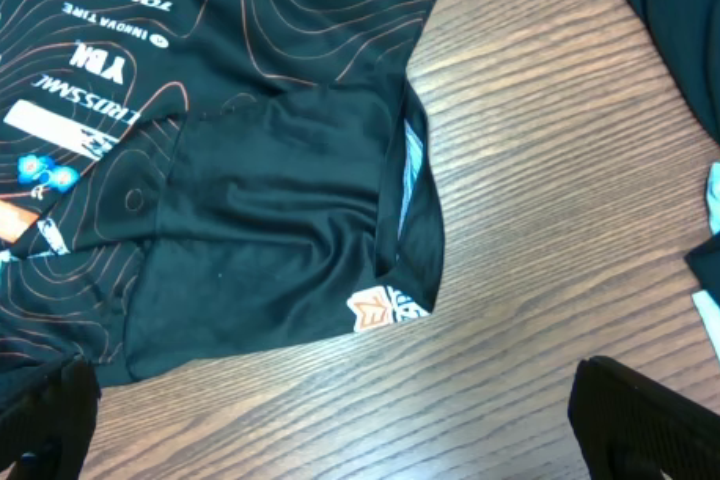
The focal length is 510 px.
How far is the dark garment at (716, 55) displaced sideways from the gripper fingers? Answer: 22.3 centimeters to the right.
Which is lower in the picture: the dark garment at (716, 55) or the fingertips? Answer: The fingertips.
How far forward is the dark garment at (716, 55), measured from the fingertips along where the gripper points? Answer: 23.3 centimeters.
